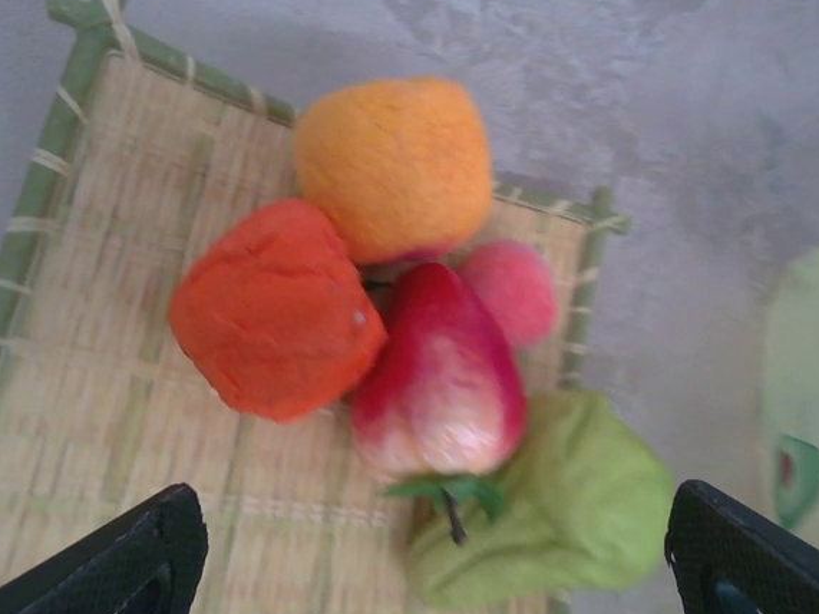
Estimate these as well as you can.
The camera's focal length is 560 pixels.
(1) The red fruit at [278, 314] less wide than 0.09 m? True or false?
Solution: true
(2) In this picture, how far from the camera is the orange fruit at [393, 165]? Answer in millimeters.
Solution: 162 mm
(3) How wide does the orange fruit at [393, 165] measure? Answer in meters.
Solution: 0.060 m
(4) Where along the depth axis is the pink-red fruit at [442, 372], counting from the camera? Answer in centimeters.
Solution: 16.0 cm
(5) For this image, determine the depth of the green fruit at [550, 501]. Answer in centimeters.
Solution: 16.7 cm
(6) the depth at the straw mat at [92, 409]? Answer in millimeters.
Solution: 167 mm
